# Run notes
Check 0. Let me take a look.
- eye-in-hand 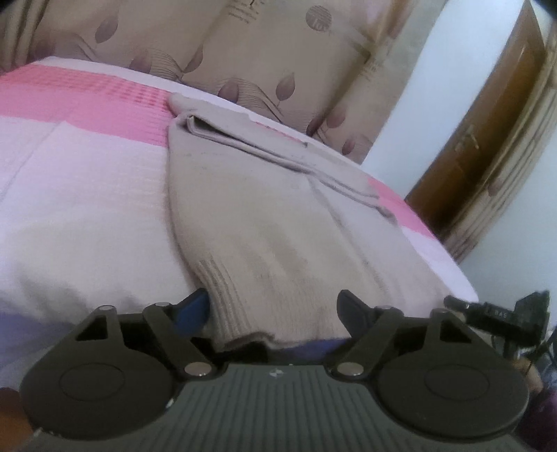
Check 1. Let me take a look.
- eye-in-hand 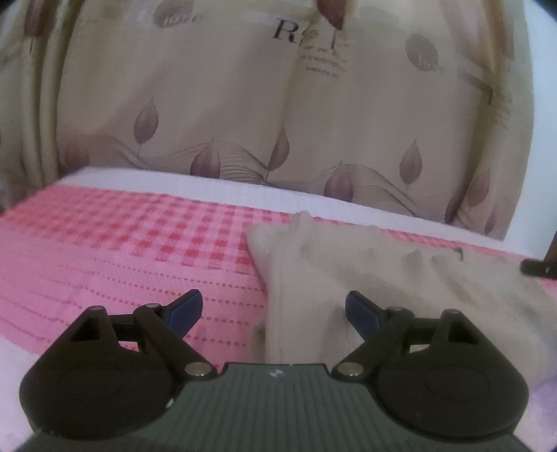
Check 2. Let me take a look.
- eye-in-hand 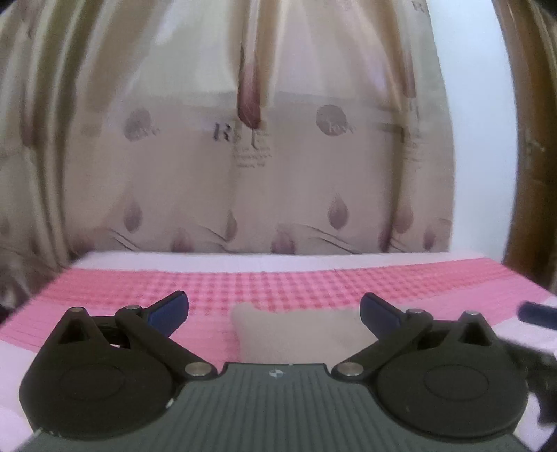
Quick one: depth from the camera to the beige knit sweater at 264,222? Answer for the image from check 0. Roughly 22.8 centimeters.
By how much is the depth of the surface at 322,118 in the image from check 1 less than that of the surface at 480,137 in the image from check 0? 55.8 centimeters.
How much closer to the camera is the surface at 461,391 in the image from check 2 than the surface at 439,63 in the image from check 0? 60.5 centimeters.
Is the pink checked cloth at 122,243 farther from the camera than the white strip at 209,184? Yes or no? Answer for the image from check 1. No.
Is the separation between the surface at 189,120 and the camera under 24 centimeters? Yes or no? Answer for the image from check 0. No.
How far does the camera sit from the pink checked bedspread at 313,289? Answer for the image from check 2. Roughly 46.6 centimeters.
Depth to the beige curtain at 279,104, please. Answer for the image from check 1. Roughly 38.8 centimeters.
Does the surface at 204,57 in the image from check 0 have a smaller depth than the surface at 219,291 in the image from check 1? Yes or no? No.
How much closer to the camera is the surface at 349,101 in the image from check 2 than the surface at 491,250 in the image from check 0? 73.2 centimeters.
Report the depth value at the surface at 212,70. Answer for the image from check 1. Roughly 36.2 centimeters.
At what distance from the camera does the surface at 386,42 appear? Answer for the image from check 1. Roughly 33.0 centimeters.
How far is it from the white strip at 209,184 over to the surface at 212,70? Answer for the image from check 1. Roughly 20.0 centimeters.
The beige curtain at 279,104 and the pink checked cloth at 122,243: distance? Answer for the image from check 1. Roughly 31.7 centimeters.
